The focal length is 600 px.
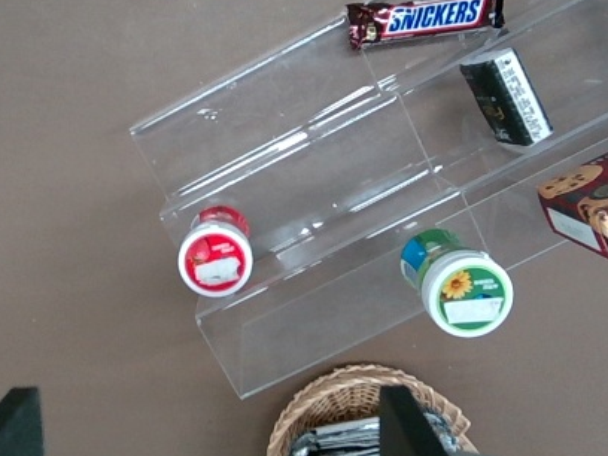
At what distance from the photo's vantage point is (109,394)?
617 mm

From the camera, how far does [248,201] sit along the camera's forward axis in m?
0.577

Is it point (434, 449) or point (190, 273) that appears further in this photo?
point (190, 273)

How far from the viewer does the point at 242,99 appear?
1.804ft

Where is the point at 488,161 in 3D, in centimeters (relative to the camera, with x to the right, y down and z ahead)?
(17.2, -6.3, 56.9)

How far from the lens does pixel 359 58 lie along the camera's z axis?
55.0 centimetres

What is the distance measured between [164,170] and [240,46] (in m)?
0.139

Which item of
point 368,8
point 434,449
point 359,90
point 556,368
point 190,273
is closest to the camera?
point 434,449

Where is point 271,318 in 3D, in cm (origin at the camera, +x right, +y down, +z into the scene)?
(-3.0, 8.3, 55.4)

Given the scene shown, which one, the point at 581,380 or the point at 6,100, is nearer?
the point at 6,100

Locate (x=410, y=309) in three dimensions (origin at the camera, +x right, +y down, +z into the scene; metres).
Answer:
(0.092, 0.070, 0.530)

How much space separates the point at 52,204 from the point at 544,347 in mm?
518

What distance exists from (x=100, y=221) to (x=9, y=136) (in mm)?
119

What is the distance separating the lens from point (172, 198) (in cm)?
56.8

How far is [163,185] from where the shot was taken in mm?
566

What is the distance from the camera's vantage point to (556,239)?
498 millimetres

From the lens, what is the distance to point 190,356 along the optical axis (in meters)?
0.615

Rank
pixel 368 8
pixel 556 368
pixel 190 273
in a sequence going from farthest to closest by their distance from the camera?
pixel 556 368
pixel 368 8
pixel 190 273

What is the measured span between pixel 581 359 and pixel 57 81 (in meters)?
0.594

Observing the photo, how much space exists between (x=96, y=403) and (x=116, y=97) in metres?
0.319

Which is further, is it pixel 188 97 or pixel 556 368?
pixel 556 368

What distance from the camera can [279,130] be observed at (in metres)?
0.560

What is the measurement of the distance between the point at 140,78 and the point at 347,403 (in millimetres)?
393
